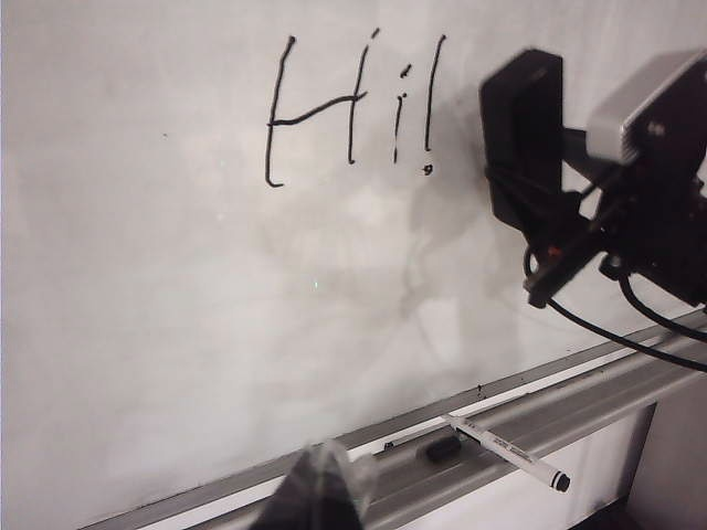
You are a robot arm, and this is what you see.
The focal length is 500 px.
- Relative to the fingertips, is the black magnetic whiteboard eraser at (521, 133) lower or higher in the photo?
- Higher
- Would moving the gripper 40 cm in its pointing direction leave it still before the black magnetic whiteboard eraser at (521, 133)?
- No
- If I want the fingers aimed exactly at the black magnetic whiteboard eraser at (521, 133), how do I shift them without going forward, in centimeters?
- Right by 10.3 cm / up by 0.2 cm
